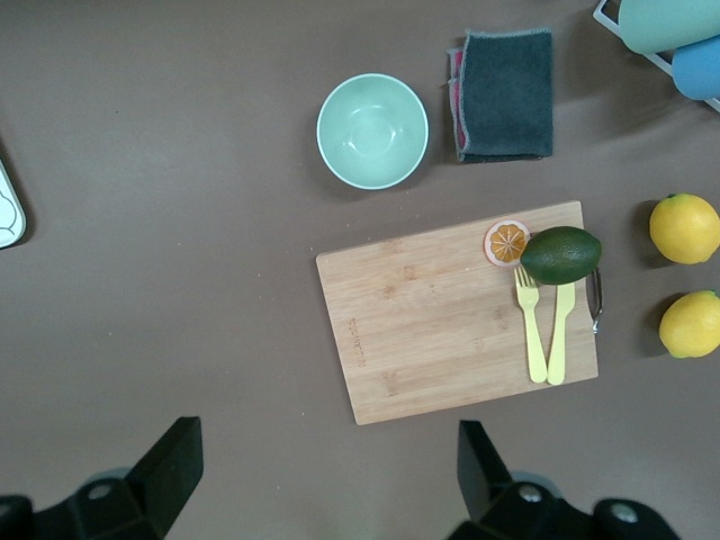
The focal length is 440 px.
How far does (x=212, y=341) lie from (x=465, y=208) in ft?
1.21

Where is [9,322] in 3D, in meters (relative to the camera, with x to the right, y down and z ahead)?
(-0.468, 0.067, 0.571)

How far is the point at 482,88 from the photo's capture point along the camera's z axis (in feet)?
1.61

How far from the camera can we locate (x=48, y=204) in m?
0.54

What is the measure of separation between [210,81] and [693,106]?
0.57 metres

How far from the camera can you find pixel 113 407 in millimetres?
597

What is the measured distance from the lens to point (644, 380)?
58.6 centimetres

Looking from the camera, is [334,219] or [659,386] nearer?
[334,219]

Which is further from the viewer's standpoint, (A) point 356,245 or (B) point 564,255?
(A) point 356,245

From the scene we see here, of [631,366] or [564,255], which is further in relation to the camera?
[631,366]

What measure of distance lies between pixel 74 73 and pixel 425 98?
1.356 feet

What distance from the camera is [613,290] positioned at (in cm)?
55.9

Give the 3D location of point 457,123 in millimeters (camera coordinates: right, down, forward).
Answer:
(108, -170, 497)

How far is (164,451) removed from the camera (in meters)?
0.12

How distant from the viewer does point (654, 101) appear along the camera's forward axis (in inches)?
20.09

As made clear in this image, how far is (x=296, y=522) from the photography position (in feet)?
2.09

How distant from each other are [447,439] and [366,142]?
1.355ft

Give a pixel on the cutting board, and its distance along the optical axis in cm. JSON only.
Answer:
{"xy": [456, 309], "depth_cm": 55.2}
